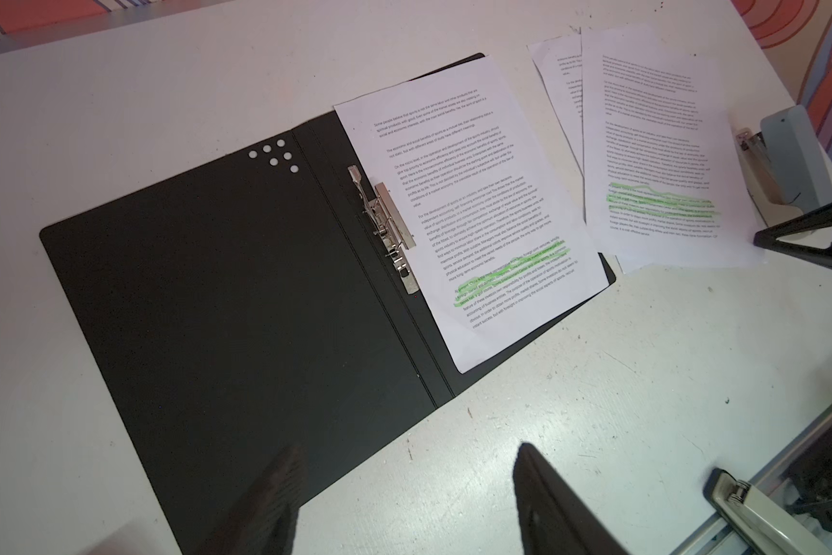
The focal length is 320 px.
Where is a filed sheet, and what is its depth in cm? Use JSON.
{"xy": [479, 214], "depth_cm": 36.2}
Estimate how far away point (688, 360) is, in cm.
37.5
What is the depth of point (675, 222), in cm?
40.8
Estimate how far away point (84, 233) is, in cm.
29.0
